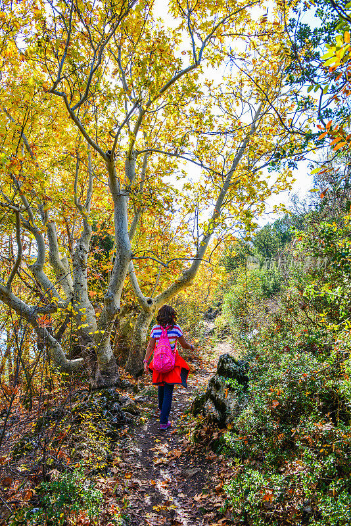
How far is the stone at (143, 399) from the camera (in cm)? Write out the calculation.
Opposite edges: (134, 398), (149, 399)
Actual span ≈ 33.3 cm
Apparent span = sqrt((149 - 134)^2 + (399 - 398)^2) = 15 px
Focal length ≈ 290 px
Distance = focal length * actual span / apparent span = 290 * 33.3 / 15 = 643.8 cm
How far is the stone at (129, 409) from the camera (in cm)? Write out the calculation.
Opposite edges: (121, 405), (140, 412)
Actual span ≈ 36.7 cm
Apparent span = sqrt((140 - 121)^2 + (412 - 405)^2) = 20 px
Distance = focal length * actual span / apparent span = 290 * 36.7 / 20 = 532.1 cm
